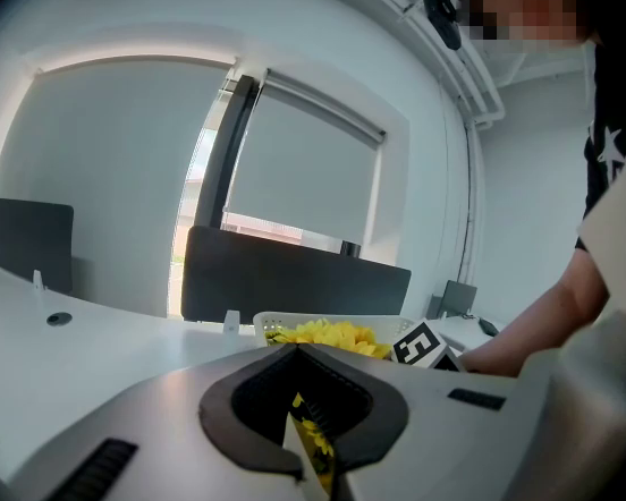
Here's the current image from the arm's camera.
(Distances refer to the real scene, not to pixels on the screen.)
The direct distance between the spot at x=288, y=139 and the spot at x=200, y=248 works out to 59 cm.
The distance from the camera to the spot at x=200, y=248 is 33 cm.
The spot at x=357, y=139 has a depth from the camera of 83 cm.
